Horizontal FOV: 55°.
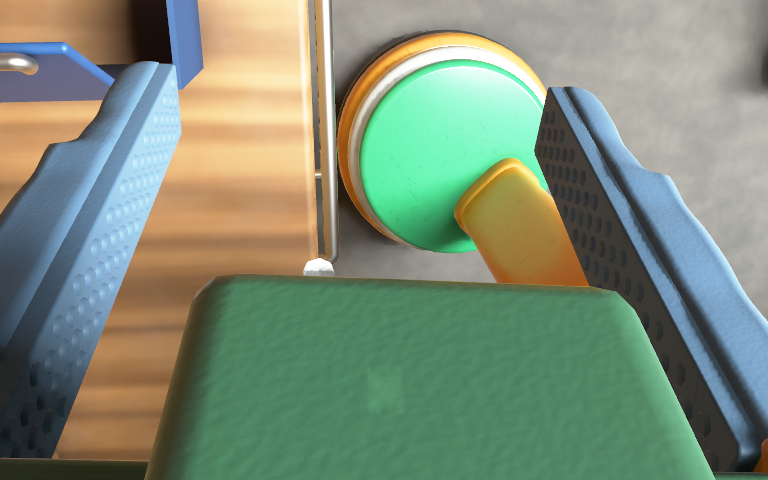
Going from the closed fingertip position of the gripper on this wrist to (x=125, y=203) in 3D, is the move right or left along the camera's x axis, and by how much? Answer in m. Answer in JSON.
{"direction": "left", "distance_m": 0.038}

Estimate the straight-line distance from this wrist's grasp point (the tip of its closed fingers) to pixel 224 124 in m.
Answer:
0.427

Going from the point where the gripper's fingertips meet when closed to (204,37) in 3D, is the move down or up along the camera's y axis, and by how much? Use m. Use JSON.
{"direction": "up", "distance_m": 0.121}

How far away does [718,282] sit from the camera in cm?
10.8

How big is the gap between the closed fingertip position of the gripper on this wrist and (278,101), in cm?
41.8

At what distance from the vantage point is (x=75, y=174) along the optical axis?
118 millimetres

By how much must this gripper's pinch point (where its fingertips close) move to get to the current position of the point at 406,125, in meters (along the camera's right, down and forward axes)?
(0.043, -0.167, 1.101)

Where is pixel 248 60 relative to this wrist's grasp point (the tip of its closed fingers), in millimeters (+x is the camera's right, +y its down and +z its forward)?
(-98, -106, 391)

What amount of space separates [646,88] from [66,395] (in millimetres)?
1539

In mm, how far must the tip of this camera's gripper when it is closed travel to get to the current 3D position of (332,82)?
651

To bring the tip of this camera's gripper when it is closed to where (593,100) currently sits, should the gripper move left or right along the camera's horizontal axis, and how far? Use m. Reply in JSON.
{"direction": "right", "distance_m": 0.050}

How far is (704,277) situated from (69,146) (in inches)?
4.09

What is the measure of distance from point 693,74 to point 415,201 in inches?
25.59

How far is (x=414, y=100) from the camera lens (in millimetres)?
1253

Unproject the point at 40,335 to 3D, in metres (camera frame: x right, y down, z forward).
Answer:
(-0.042, 0.012, 0.089)

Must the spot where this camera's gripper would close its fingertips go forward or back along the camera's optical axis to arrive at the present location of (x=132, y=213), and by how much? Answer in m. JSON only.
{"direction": "back", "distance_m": 0.038}

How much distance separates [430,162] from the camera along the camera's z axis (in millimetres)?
1294

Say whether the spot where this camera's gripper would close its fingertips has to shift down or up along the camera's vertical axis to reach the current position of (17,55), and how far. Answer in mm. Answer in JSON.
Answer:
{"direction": "up", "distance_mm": 54}

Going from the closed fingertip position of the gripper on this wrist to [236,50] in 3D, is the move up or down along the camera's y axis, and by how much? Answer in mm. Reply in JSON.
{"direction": "up", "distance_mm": 113}

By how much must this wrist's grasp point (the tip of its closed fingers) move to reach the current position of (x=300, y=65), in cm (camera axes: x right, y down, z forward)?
(-5.9, -10.4, 39.5)
